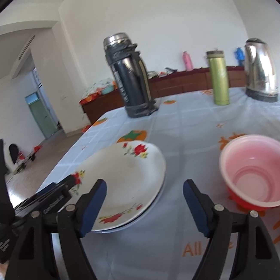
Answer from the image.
I want to know how far the point at <86, 68> is from the camera.
[A] 2.47 metres
[B] 4.29 metres
[C] 0.82 metres
[D] 1.42 metres
=> [A] 2.47 metres
Pick the farther one: the point at <211, 215> or the point at <168, 92>.
[A] the point at <168, 92>
[B] the point at <211, 215>
=> [A] the point at <168, 92>
depth from camera for the point at <57, 64>
[A] 1.72 metres
[B] 2.49 metres
[C] 3.60 metres
=> [B] 2.49 metres
